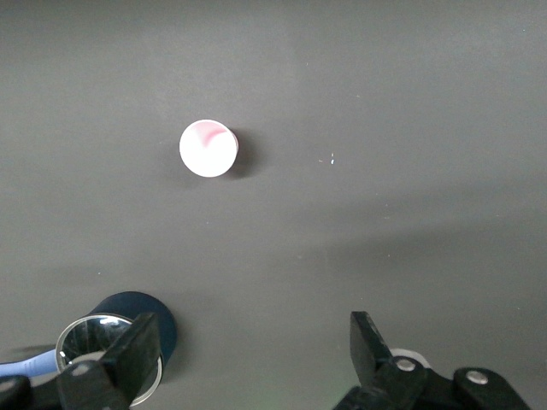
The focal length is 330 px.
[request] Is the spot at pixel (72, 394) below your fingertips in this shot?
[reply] yes
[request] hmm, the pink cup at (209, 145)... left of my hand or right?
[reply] left
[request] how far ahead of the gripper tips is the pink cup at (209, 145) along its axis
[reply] 370mm
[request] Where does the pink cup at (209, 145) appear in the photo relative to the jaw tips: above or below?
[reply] above
